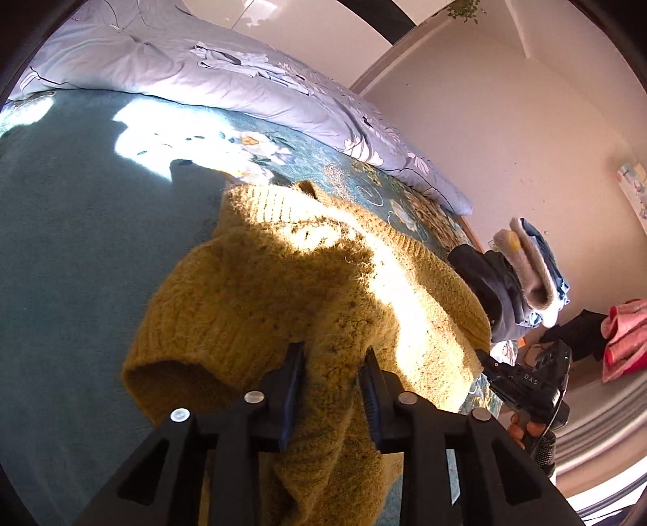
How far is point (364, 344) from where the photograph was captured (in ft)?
0.365

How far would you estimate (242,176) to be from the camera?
25.4 centimetres

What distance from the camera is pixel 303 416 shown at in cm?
9.3

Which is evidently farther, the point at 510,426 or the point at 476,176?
the point at 476,176

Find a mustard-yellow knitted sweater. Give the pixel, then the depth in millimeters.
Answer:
[307, 291], 134 millimeters

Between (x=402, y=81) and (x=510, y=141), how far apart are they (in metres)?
1.621

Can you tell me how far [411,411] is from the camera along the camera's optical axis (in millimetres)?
68

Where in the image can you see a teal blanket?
(73,251)

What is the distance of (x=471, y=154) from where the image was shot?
1.839 metres

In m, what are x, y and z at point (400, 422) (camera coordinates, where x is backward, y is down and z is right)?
(-0.068, 0.043, 0.023)

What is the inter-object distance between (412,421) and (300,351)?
5.8 cm

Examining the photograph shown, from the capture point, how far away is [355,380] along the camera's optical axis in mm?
102

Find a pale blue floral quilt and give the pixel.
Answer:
[210,77]

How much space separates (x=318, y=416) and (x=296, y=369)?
23mm

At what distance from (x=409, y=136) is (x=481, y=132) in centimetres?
84.1

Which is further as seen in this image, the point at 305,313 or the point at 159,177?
the point at 159,177

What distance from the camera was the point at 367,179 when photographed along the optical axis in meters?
0.486

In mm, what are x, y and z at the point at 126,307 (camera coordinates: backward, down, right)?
(-120, 14, -128)

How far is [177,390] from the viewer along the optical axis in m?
0.110

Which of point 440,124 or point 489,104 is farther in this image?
point 440,124
